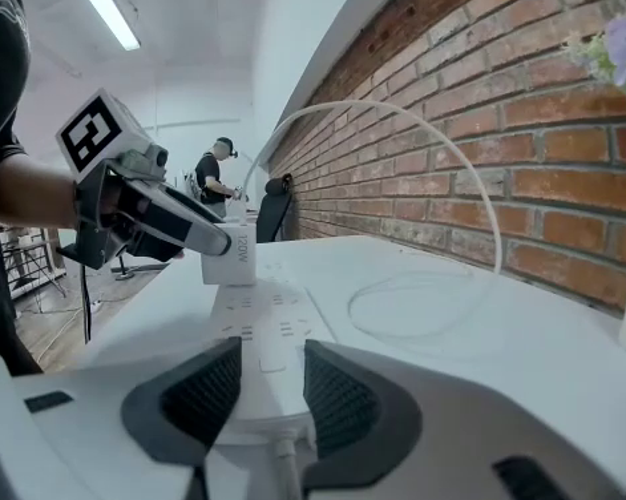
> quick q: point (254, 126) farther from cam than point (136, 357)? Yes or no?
Yes.
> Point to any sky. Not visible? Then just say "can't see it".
can't see it
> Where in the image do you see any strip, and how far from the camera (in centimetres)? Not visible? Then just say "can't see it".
(263, 342), 12 centimeters
